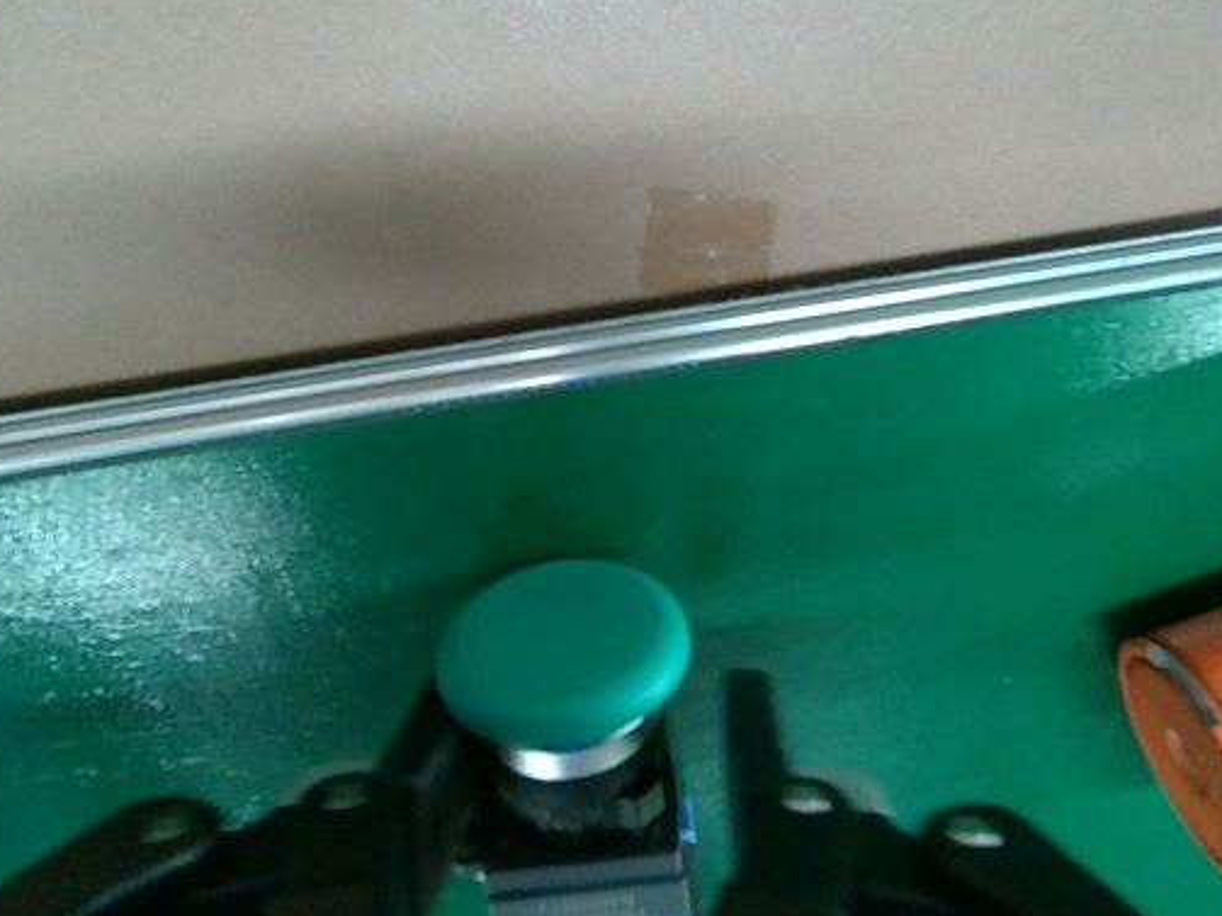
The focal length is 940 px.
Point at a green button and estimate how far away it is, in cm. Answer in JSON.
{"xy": [562, 652], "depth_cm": 13.7}
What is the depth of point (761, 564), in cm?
16.0
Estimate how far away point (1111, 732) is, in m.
0.18
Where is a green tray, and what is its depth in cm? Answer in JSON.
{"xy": [902, 489], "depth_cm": 15.8}
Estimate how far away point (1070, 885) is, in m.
0.10
